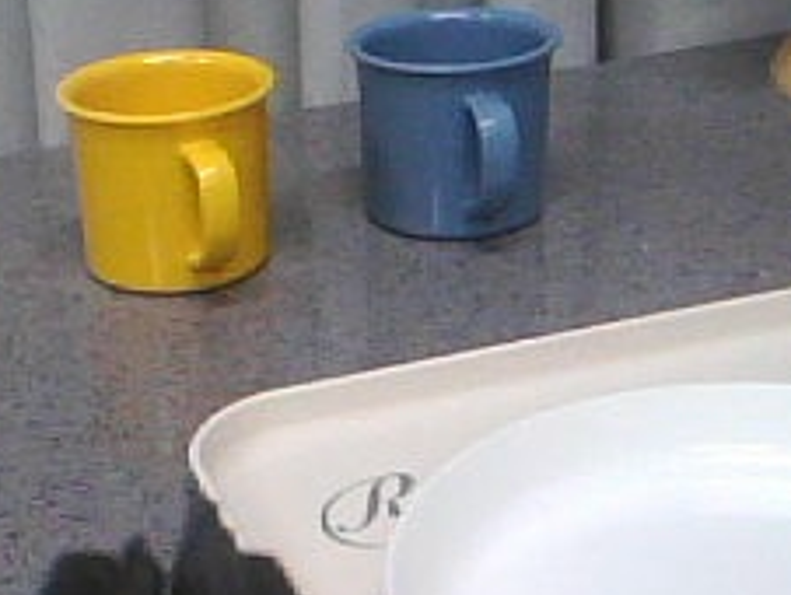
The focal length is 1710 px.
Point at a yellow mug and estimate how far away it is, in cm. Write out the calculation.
Pixel: (166, 120)
Endpoints: (78, 171), (267, 171)
Apparent size = 267 − 78 = 189 px
Real size ≈ 6.7 cm
Distance from the camera = focal length × real size / apparent size = 1710 × 6.7 / 189 = 60.6 cm
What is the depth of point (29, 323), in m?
0.597
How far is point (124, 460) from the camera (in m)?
0.503
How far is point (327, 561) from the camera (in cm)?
44.2
